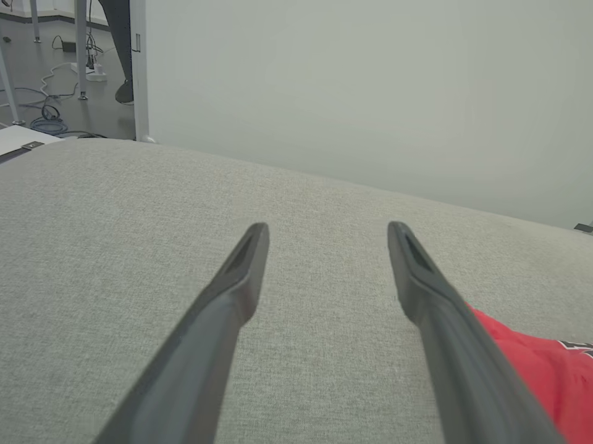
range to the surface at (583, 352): 24.4 centimeters
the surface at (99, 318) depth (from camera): 22.0 centimeters
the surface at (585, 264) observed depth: 43.0 centimeters
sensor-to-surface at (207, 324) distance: 7.0 centimeters
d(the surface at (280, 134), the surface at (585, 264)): 60.6 centimeters
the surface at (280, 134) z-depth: 67.5 centimeters
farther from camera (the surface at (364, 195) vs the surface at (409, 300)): The surface at (364, 195)
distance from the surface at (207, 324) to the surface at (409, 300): 5.2 centimeters
